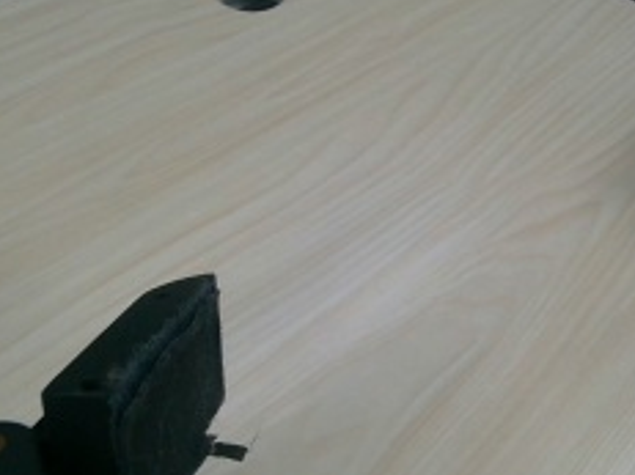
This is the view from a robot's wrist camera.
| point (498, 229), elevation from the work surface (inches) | 0 |
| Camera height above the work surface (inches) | 10 |
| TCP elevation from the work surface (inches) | 6 |
